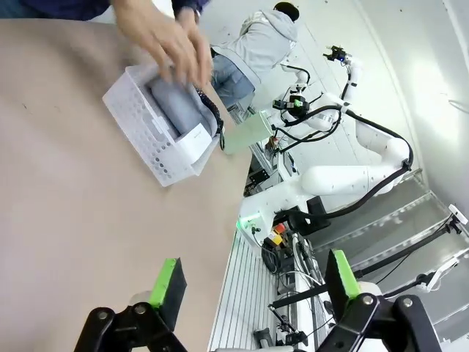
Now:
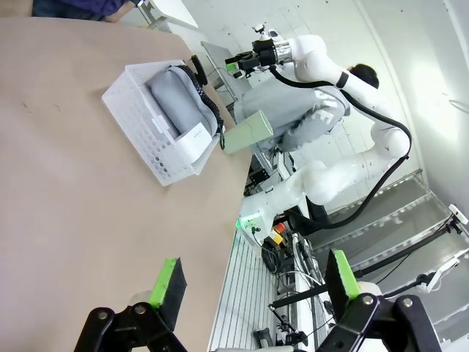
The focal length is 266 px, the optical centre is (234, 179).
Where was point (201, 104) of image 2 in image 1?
[201, 105]
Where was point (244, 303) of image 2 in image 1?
[244, 303]
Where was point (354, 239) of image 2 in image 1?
[354, 239]
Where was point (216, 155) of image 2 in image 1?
[216, 156]
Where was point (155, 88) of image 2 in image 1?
[155, 89]
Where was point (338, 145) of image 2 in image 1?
[338, 145]
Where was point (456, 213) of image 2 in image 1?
[455, 213]
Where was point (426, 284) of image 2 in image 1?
[426, 283]
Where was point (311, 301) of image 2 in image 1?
[311, 301]
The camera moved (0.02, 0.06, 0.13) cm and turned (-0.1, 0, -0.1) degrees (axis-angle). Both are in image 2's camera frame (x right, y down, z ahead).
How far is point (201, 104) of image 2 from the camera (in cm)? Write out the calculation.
In image 1: (201, 105)
Lens distortion: small
Without the rotation = (201, 105) rotated by (0.1, 0, 0.1) degrees = (201, 104)
Disparity in x = 201 - 201 = 0 px, too small to triangulate
Depth by eye ≈ 59.3 cm
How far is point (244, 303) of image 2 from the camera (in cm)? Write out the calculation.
In image 1: (244, 303)
Lens distortion: too large to triangulate
Depth by eye ≈ 79.4 cm
